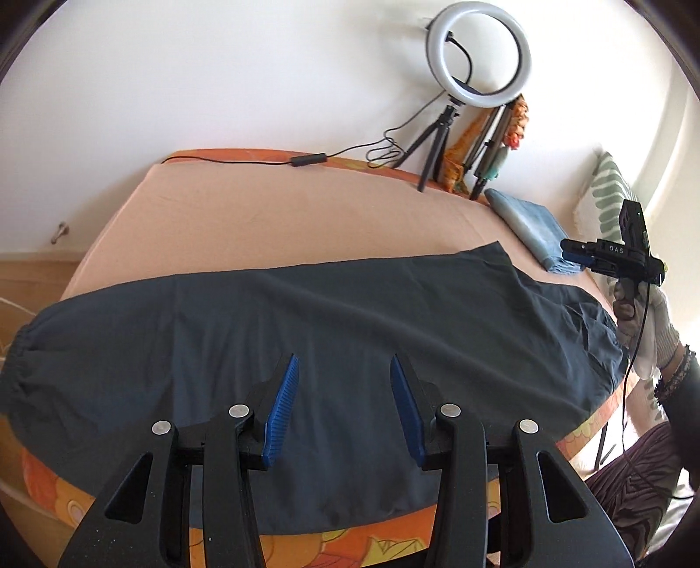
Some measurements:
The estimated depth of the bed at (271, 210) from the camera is thirty-three centimetres.
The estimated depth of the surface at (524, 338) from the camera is twenty-six centimetres.
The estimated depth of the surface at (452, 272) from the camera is thirty-one centimetres.
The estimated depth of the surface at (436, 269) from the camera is thirty centimetres.
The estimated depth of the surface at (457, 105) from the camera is forty-one centimetres.
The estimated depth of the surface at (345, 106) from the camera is forty-five centimetres.
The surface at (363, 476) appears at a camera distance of fourteen centimetres.
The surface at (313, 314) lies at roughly twenty-two centimetres from the camera.
